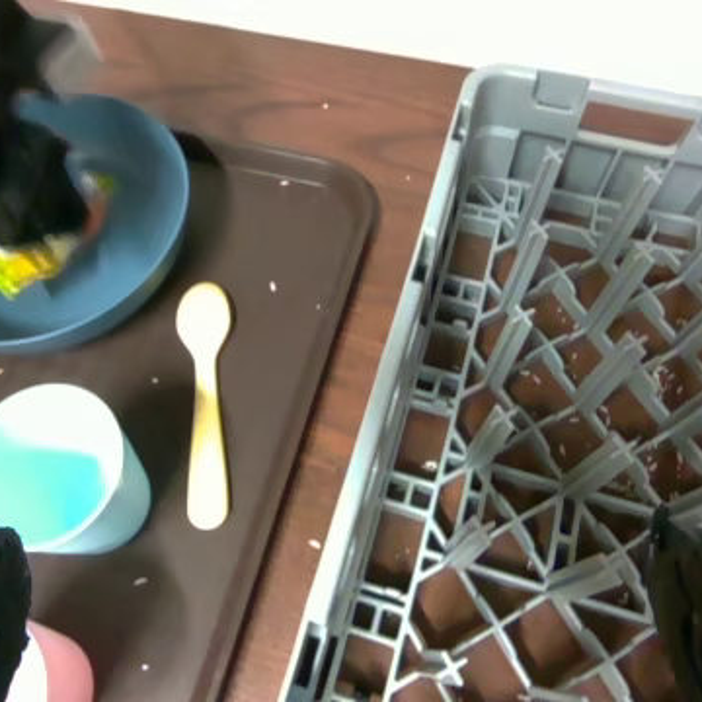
**For someone looking through this camera's viewfinder, is the light blue cup at pixel (51, 480) on their right or left?**
Left

**Should a person facing the camera turn left to look at the light blue cup at pixel (51, 480)?**
No

**What sign is the blue bowl at pixel (117, 153)'s horizontal offset from centre if rightward counts as positive, positive or negative?**
Negative

